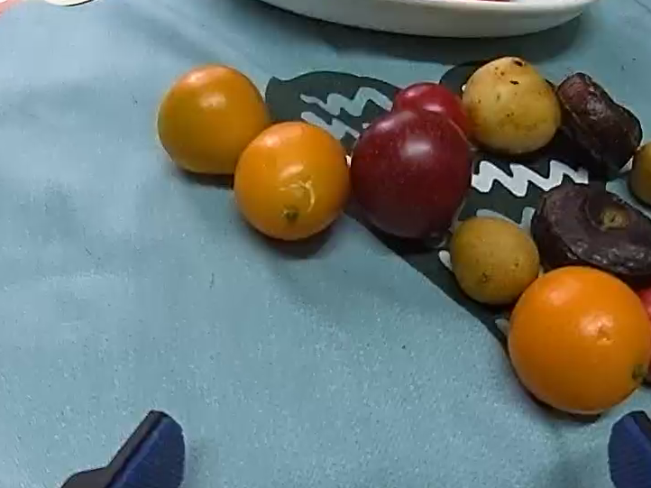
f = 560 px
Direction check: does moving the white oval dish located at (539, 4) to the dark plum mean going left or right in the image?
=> Left
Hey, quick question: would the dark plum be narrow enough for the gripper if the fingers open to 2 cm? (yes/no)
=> No
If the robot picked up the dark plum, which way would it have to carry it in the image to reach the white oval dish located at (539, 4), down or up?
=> Up
